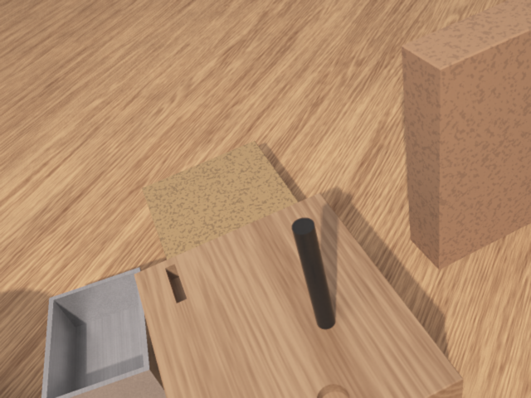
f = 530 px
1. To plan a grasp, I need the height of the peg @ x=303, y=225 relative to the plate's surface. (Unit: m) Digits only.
0.066
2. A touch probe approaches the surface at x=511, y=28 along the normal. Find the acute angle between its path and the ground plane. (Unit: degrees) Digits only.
90
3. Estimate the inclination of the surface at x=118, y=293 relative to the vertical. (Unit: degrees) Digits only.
0
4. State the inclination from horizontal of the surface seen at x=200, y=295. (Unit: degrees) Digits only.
0
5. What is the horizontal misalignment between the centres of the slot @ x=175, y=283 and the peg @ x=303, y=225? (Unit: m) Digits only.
0.087
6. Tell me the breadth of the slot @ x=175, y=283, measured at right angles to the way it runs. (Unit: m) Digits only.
0.006
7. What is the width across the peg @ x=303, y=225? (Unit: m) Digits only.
0.009
